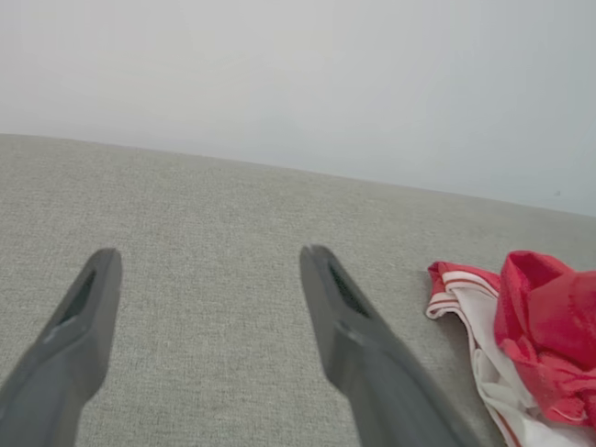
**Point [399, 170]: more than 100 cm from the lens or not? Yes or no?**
no

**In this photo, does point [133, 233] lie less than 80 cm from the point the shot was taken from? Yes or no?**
yes

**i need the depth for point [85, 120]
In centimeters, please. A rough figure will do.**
In this image, the depth of point [85, 120] is roughly 61 cm.

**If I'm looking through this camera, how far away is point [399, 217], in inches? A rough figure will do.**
The depth of point [399, 217] is 18 in.

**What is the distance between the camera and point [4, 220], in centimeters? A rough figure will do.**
The distance between the lens and point [4, 220] is 31 cm.

